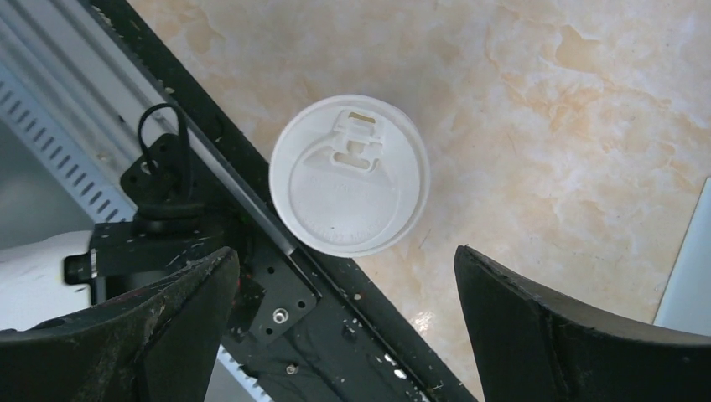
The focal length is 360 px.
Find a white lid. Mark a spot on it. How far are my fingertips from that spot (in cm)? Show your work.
Where the fingertips would meet: at (346, 253), depth ~ 14.9 cm
White lid: at (349, 167), depth ~ 19.4 cm
Forward = object depth - fingertip depth = 19.4 - 14.9 = 4.5 cm
Right of the fingertips ~ 0.0 cm
Down from the fingertips ~ -3.9 cm
Distance = sqrt(forward**2 + right**2 + down**2) = sqrt(4.5**2 + 0.0**2 + (-3.9)**2) = 6.0 cm
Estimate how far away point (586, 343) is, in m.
0.066
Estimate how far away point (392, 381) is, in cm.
32.8
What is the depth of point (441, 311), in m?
0.317
